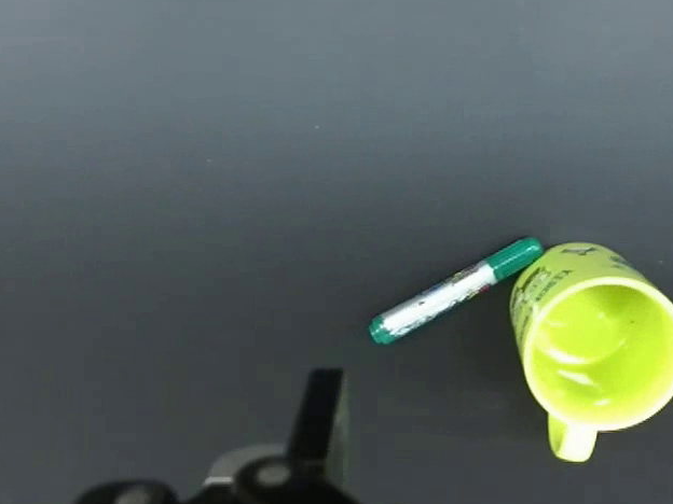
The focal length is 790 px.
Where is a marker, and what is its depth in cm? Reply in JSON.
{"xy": [452, 291], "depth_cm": 49.1}
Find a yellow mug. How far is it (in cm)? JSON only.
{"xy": [596, 321], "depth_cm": 50.1}
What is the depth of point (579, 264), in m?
0.445
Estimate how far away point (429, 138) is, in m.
0.483
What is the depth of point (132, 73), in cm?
47.9
